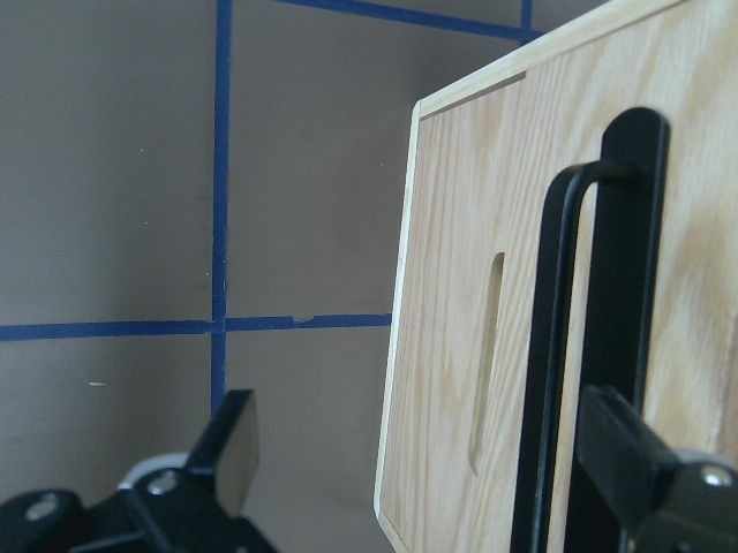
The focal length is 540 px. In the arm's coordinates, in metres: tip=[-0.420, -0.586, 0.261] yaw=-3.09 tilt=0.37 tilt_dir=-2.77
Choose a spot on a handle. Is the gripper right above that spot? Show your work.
Handle: pixel (629, 172)
Where the gripper would land: (282, 296)
Error right in the image ≈ 0.088 m
Error up in the image ≈ 0.072 m
Image right, in the arm's axes = (cos(yaw), sin(yaw)) = (cos(-3.09), sin(-3.09)) = (-0.999, -0.052)
Image up, in the arm's axes = (-sin(yaw), cos(yaw)) = (0.052, -0.999)
Move = error right × image right + error up × image up = 0.088 × (-0.999, -0.052) + 0.072 × (0.052, -0.999) = (-0.084, -0.077) m
Goal = tip + move = (-0.420, -0.586) + (-0.084, -0.077) = (-0.504, -0.663) m
Distance to move = √((-0.084)² + (-0.077)²) = 0.114 m
Lined up (within 0.02 m)? 0.114 ≥ 0.02, so no
